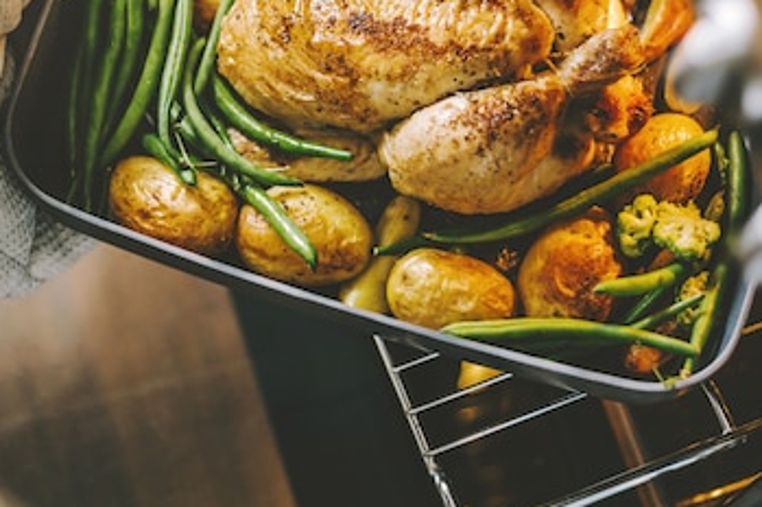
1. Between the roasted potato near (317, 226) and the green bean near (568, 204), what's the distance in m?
around 0.106 metres
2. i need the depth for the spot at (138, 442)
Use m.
around 0.848 metres
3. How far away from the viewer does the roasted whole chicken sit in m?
around 0.635 metres
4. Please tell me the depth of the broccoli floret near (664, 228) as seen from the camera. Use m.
around 0.656 metres
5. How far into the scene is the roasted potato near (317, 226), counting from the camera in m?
around 0.663 metres
